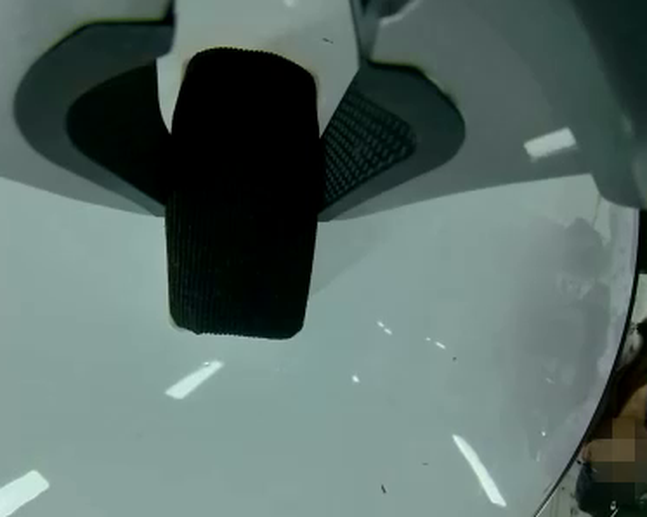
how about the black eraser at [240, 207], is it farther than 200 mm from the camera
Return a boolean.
False
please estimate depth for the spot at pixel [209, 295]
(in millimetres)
83 mm
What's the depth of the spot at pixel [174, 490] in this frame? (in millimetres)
94 mm
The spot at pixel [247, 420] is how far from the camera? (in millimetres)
113 mm
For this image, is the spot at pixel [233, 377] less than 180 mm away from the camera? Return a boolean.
True
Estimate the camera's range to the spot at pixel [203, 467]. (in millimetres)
102 mm
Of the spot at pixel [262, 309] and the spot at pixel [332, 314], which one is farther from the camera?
The spot at pixel [332, 314]
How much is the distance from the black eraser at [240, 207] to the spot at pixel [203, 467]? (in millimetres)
137 mm
